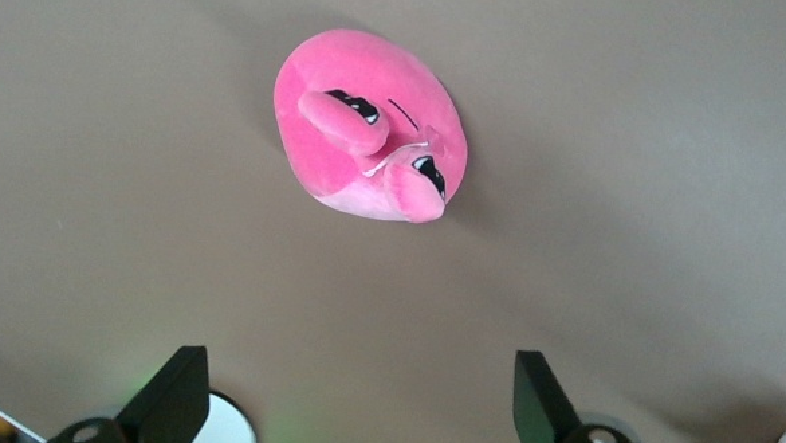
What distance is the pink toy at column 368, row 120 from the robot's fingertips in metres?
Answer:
0.202 meters
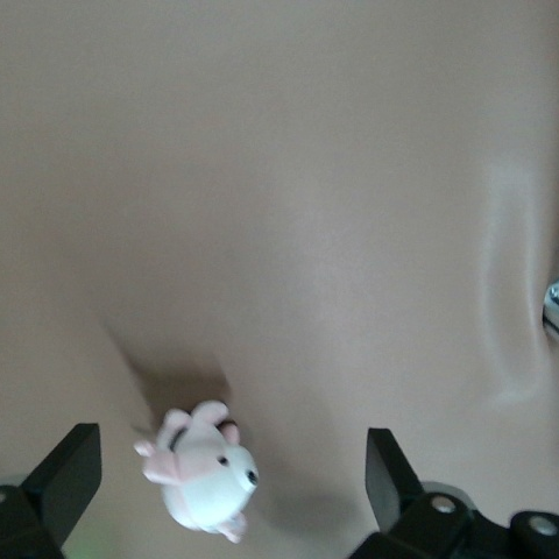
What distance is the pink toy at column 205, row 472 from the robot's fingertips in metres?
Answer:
0.383 meters
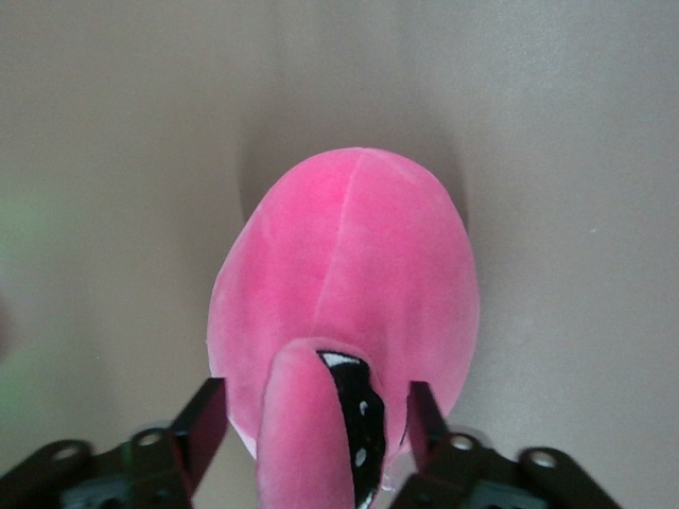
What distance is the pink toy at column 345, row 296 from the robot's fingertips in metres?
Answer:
0.052 meters
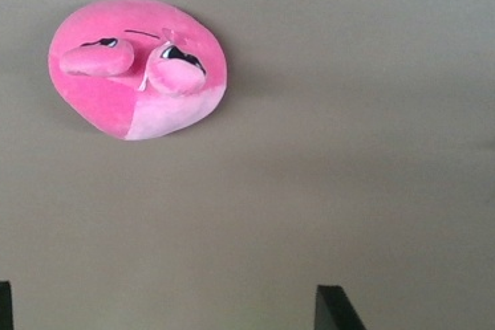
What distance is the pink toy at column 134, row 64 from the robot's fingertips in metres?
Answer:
0.314 meters
